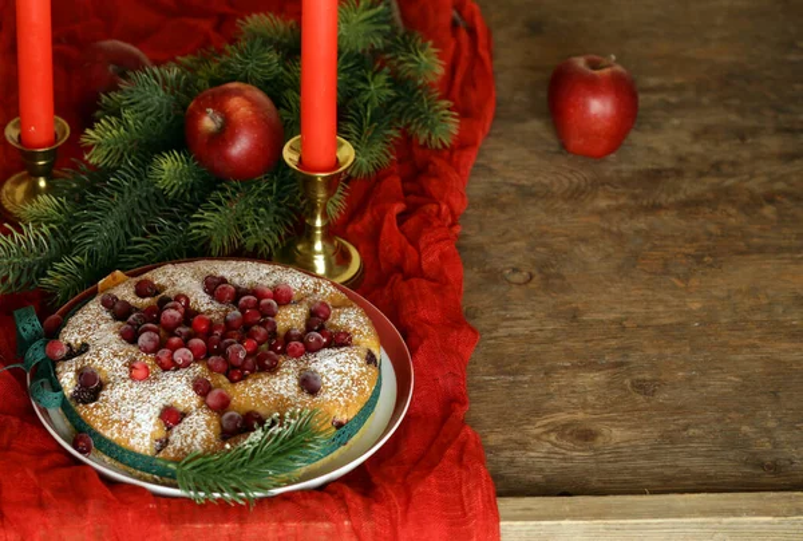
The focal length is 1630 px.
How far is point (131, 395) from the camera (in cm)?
99.4
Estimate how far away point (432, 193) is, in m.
1.290
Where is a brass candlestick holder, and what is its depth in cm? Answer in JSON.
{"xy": [317, 221], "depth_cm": 117.3}
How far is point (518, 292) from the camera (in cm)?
123.7
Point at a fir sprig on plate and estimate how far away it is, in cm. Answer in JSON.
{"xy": [256, 461], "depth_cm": 95.9}
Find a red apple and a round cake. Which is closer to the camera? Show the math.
Red apple: at (592, 105), depth ~ 137.1 cm
Round cake: at (214, 356), depth ~ 101.8 cm
Comparison: 101.8 < 137.1
Closer to the camera: round cake
